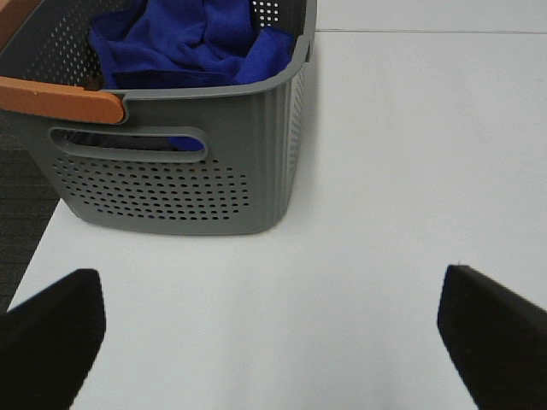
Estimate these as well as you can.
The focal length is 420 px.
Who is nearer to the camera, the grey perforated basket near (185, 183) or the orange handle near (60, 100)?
The orange handle.
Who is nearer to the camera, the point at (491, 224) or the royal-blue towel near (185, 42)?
The point at (491, 224).
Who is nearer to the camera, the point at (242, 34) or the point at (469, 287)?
The point at (469, 287).
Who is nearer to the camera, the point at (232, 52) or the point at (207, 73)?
The point at (207, 73).
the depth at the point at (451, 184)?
0.468 m.
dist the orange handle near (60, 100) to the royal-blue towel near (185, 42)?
0.266 m.
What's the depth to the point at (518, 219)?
0.435 m.
